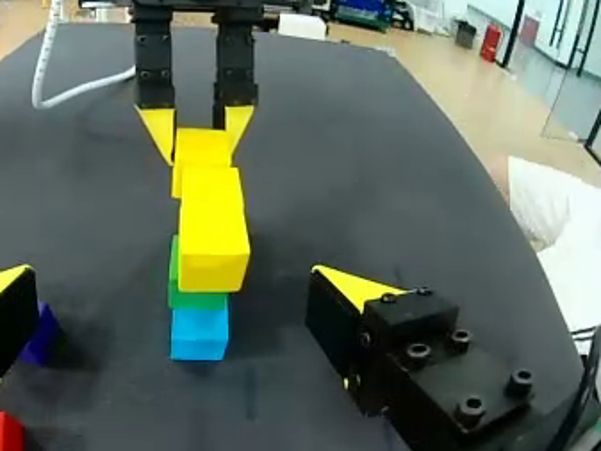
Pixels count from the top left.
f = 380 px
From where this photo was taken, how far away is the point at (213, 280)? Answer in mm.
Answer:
170 millimetres.
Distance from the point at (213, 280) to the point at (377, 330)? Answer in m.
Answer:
0.107 metres.
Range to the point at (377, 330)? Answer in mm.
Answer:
79 millimetres.
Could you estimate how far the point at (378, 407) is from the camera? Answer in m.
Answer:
0.078 metres.
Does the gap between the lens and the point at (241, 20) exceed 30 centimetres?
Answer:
No.
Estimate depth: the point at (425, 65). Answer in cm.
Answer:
310.5 centimetres.
